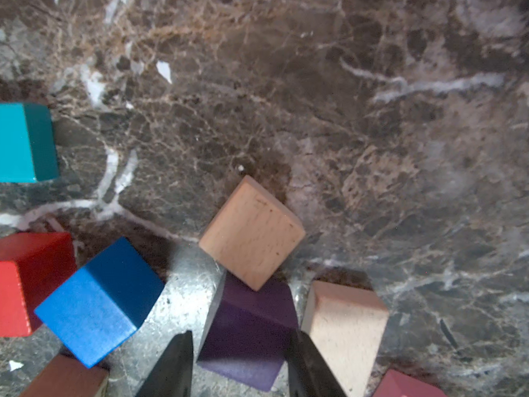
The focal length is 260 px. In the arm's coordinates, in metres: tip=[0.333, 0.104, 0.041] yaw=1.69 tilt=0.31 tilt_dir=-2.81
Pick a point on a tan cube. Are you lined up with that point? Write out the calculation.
Tan cube: at (253, 233)
Going straight down, the gripper lands at: (238, 347)
Offset right in the picture ≈ 0.005 m
Offset up in the picture ≈ 0.038 m
Picture right, in the arm's axes = (cos(yaw), sin(yaw)) = (cos(1.69), sin(1.69)) = (-0.119, 0.993)
Picture up, in the arm's axes = (-sin(yaw), cos(yaw)) = (-0.993, -0.119)
Move = offset right * picture right + offset up * picture up = 0.005 * (-0.119, 0.993) + 0.038 * (-0.993, -0.119) = (-0.038, 0.000) m
New position = tip + move = (0.333, 0.104) + (-0.038, 0.000) = (0.295, 0.104) m
Distance to move = sqrt((-0.038)^2 + 0.000^2) = 0.038 m
Lined up (within 0.02 m)? 0.038 >= 0.02, so no
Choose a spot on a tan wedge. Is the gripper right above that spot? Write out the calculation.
Tan wedge: at (344, 330)
Going straight down, the gripper lands at: (238, 347)
Offset right in the picture ≈ 0.043 m
Offset up in the picture ≈ -0.001 m
Picture right, in the arm's axes = (cos(yaw), sin(yaw)) = (cos(1.69), sin(1.69)) = (-0.119, 0.993)
Picture up, in the arm's axes = (-sin(yaw), cos(yaw)) = (-0.993, -0.119)
Move = offset right * picture right + offset up * picture up = 0.043 * (-0.119, 0.993) + (-0.001) * (-0.993, -0.119) = (-0.004, 0.043) m
New position = tip + move = (0.333, 0.104) + (-0.004, 0.043) = (0.329, 0.147) m
Distance to move = sqrt((-0.004)^2 + 0.043^2) = 0.043 m
Lined up (within 0.02 m)? 0.043 >= 0.02, so no
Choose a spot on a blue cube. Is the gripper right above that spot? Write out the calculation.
Blue cube: at (100, 302)
Going straight down, the gripper lands at: (238, 347)
Offset right in the picture ≈ -0.050 m
Offset up in the picture ≈ 0.015 m
Picture right, in the arm's axes = (cos(yaw), sin(yaw)) = (cos(1.69), sin(1.69)) = (-0.119, 0.993)
Picture up, in the arm's axes = (-sin(yaw), cos(yaw)) = (-0.993, -0.119)
Move = offset right * picture right + offset up * picture up = -0.050 * (-0.119, 0.993) + 0.015 * (-0.993, -0.119) = (-0.009, -0.051) m
New position = tip + move = (0.333, 0.104) + (-0.009, -0.051) = (0.324, 0.053) m
Distance to move = sqrt((-0.009)^2 + (-0.051)^2) = 0.052 m
Lined up (within 0.02 m)? 0.052 >= 0.02, so no
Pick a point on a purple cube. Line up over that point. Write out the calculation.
Purple cube: at (251, 305)
Going straight down, the gripper lands at: (238, 347)
Offset right in the picture ≈ 0.005 m
Offset up in the picture ≈ 0.014 m
Picture right, in the arm's axes = (cos(yaw), sin(yaw)) = (cos(1.69), sin(1.69)) = (-0.119, 0.993)
Picture up, in the arm's axes = (-sin(yaw), cos(yaw)) = (-0.993, -0.119)
Move = offset right * picture right + offset up * picture up = 0.005 * (-0.119, 0.993) + 0.014 * (-0.993, -0.119) = (-0.014, 0.003) m
New position = tip + move = (0.333, 0.104) + (-0.014, 0.003) = (0.319, 0.107) m
Distance to move = sqrt((-0.014)^2 + 0.003^2) = 0.014 m
Lined up to begin with (within 0.02 m)? 0.014 < 0.02, so yes
